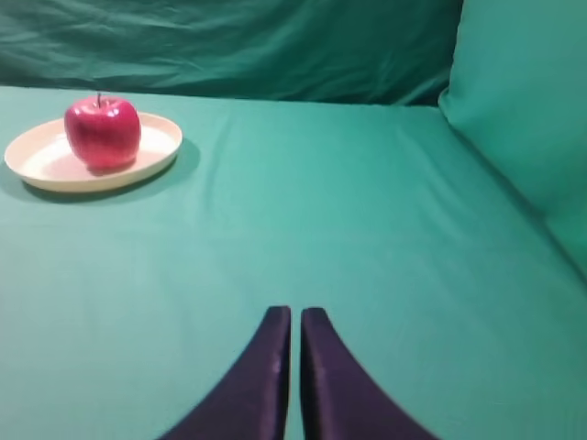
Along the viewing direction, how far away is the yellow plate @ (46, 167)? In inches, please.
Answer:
19.7 inches.
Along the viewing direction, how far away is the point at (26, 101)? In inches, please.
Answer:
26.7 inches.
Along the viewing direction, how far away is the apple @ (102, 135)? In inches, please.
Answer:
18.2 inches.
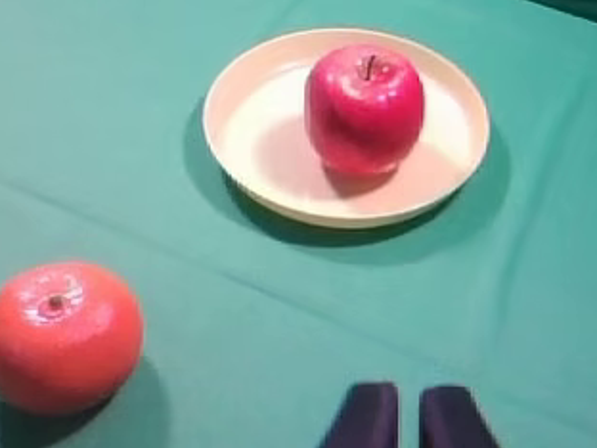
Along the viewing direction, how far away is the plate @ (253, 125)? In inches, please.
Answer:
24.8 inches.
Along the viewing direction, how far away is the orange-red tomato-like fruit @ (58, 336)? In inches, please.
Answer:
18.0 inches.
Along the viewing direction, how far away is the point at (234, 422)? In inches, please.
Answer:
19.2 inches.
